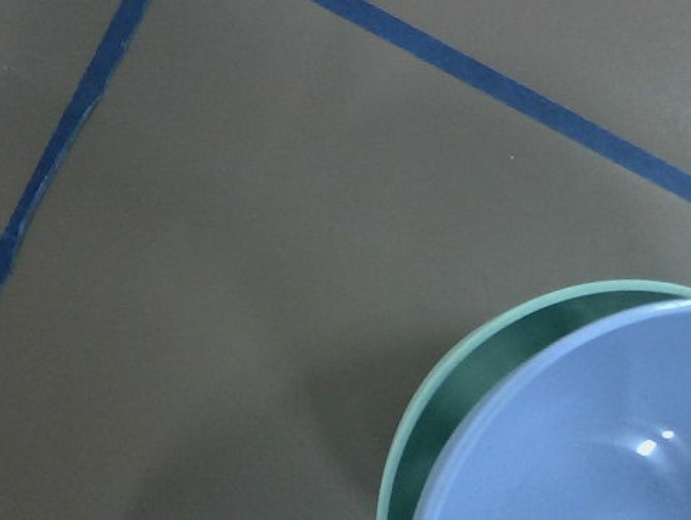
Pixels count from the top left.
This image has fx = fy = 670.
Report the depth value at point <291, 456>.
Roughly 262 mm
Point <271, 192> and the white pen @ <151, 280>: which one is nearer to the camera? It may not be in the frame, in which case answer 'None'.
None
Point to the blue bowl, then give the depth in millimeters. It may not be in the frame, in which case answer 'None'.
<645, 479>, 206 mm
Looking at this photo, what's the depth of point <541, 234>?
Roughly 267 mm
